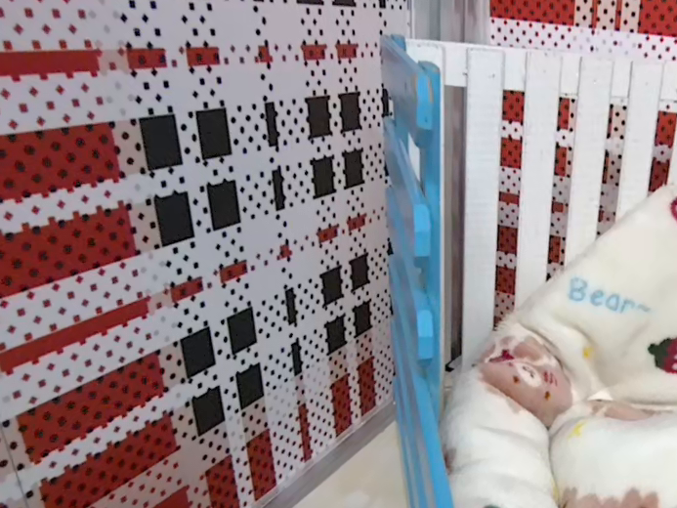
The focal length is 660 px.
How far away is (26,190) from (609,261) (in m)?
0.269

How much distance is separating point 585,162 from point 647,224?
49mm

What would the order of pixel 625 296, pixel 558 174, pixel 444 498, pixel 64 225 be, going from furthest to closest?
pixel 558 174 → pixel 625 296 → pixel 64 225 → pixel 444 498

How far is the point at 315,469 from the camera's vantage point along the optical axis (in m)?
0.481

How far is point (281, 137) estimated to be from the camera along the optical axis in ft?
1.385

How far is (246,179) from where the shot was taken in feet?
1.329

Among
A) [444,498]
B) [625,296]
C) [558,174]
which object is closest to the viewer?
[444,498]

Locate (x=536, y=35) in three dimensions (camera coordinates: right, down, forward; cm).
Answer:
(14.6, -15.1, 49.6)

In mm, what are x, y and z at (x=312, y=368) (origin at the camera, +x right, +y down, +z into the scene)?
(-15, 74, 471)

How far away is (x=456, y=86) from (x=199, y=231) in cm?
15.1

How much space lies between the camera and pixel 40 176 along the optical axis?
32.3 cm

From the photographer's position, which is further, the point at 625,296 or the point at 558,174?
the point at 558,174

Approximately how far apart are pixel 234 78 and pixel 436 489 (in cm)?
25.0

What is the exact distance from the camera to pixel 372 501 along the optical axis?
1.169ft

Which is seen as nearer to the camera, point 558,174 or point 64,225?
point 64,225

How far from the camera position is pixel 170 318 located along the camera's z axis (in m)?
0.379

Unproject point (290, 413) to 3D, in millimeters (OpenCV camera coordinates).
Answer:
(-28, 99, 459)

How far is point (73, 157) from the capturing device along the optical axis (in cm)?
33.2

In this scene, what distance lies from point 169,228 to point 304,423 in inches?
6.38

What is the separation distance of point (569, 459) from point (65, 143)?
25.2 cm

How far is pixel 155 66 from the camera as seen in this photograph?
0.356m

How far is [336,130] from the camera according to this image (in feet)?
1.504

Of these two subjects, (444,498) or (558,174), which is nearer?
(444,498)
